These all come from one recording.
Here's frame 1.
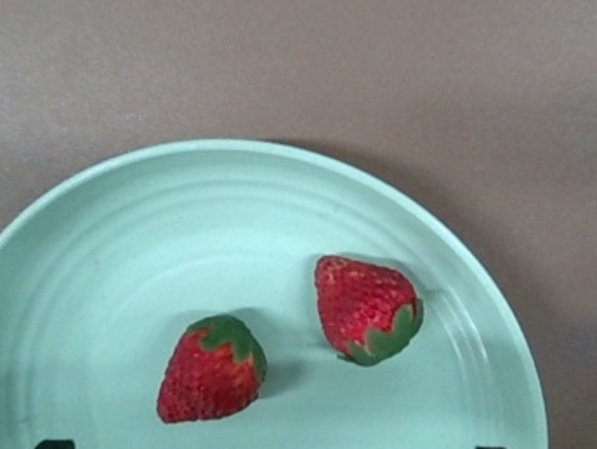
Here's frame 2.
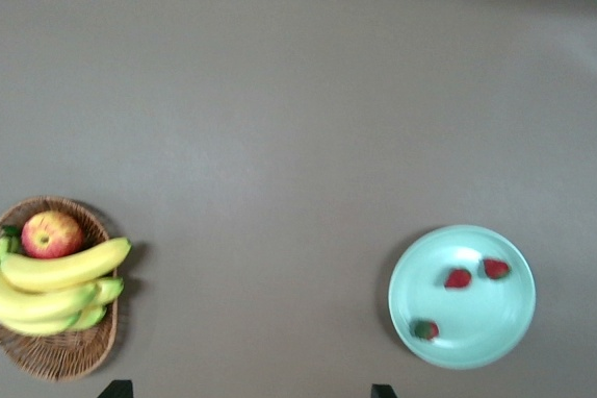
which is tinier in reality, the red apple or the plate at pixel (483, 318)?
The red apple
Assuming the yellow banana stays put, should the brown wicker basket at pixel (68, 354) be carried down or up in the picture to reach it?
Up
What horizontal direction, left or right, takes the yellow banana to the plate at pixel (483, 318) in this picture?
Right
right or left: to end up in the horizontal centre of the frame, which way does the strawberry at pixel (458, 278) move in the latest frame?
Left
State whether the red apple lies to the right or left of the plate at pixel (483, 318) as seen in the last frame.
Left
